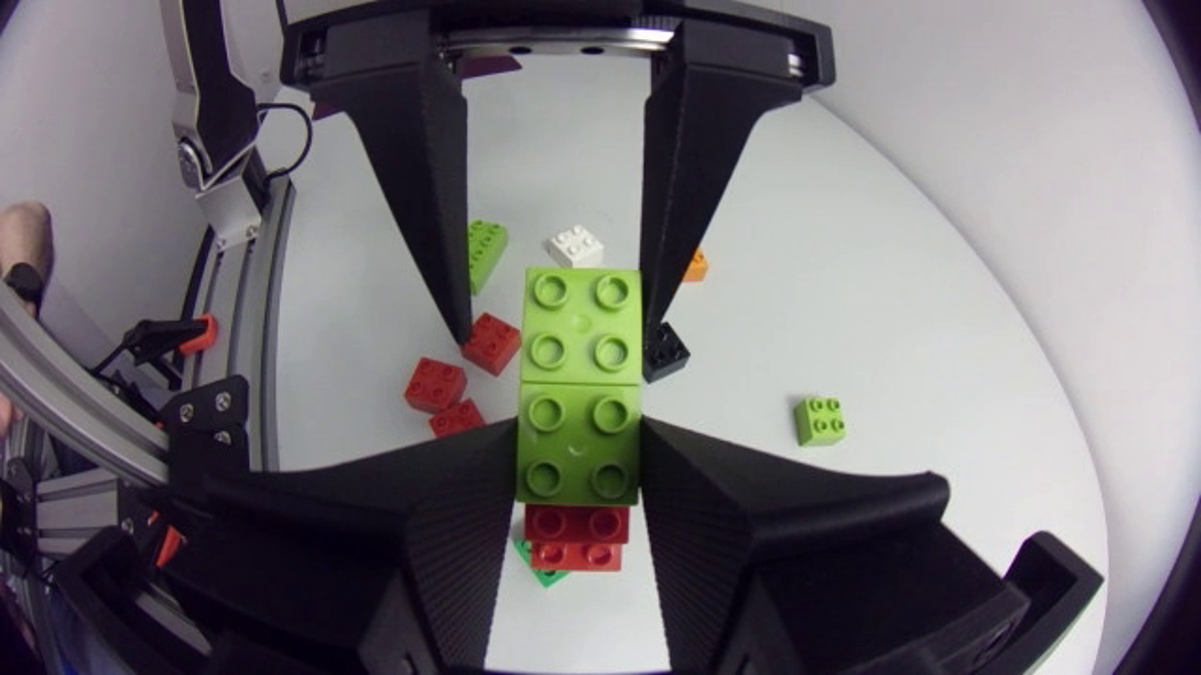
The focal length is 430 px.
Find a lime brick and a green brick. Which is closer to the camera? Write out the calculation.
Lime brick: at (582, 321), depth ≈ 11.7 cm
Green brick: at (819, 411), depth ≈ 26.5 cm
Compare the depths: 11.7 < 26.5
Closer to the camera: lime brick
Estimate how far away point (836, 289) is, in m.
0.363
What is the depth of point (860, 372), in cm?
30.9
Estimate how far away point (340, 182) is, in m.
0.413
